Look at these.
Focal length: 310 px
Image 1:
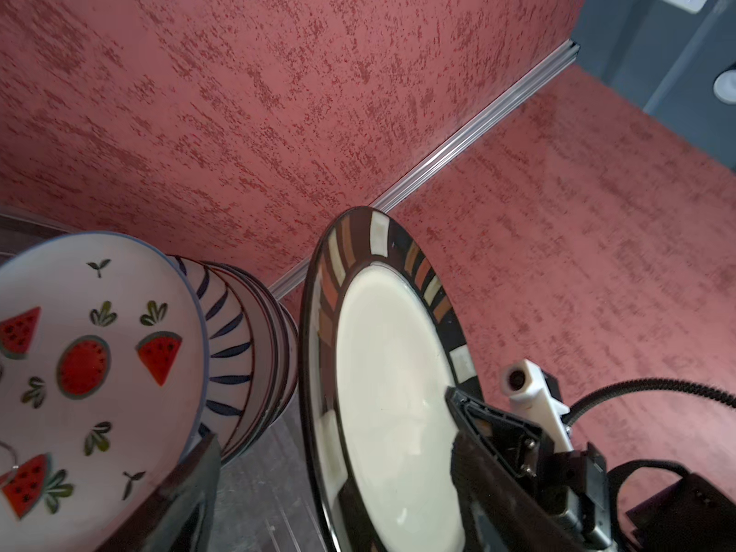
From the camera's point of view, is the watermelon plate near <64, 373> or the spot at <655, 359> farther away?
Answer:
The spot at <655, 359>
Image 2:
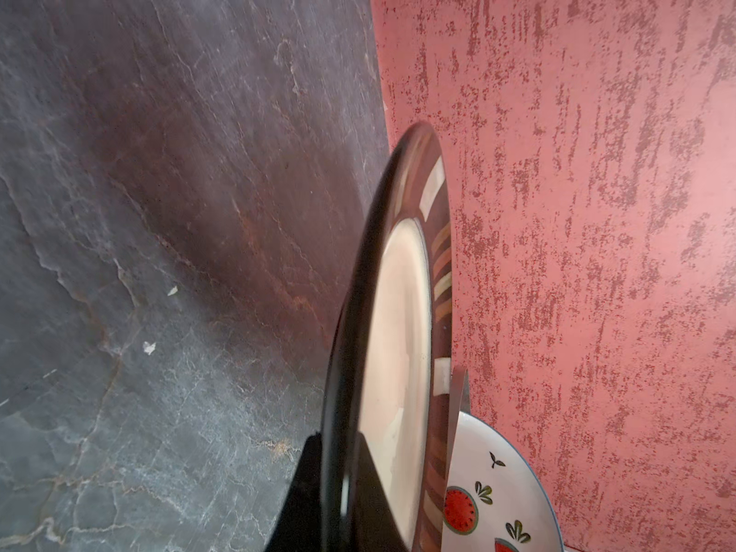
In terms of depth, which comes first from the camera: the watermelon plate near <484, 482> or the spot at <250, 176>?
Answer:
The spot at <250, 176>
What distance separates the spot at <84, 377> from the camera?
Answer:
Roughly 122 mm
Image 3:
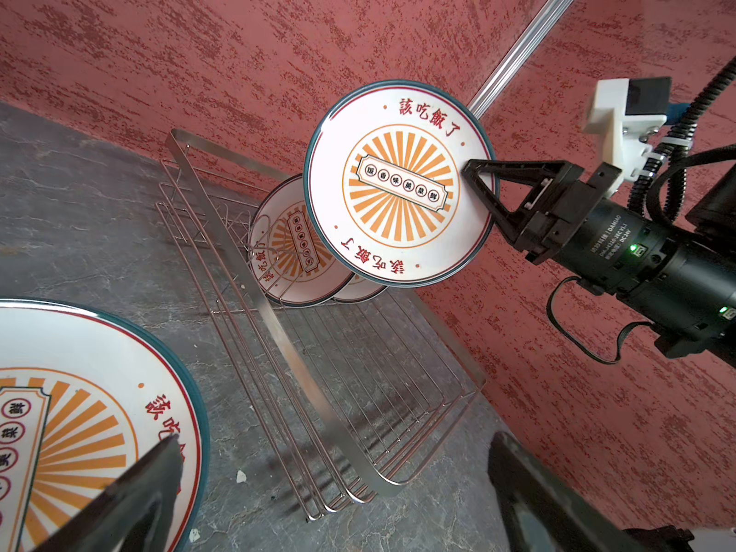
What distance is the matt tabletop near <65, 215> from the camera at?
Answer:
Roughly 289 mm
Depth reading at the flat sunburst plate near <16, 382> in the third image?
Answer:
Roughly 168 mm
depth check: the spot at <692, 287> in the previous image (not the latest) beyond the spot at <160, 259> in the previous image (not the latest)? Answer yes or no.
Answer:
Yes
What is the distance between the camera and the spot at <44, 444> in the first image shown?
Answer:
Roughly 187 mm
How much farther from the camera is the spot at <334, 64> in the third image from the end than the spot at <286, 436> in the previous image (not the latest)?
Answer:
205 mm
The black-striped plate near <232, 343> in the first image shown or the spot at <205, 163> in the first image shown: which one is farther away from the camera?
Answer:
The spot at <205, 163> in the first image shown
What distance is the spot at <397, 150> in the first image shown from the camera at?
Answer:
Roughly 719 mm
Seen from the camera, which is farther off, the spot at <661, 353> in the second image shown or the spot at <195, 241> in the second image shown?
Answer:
The spot at <661, 353> in the second image shown
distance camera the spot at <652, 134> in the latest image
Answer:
Roughly 260 mm
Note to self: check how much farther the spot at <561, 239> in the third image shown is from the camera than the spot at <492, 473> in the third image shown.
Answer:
Roughly 136 mm
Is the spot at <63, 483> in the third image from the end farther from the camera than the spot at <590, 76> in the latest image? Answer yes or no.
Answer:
No
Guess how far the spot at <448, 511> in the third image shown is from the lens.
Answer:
Roughly 381 mm
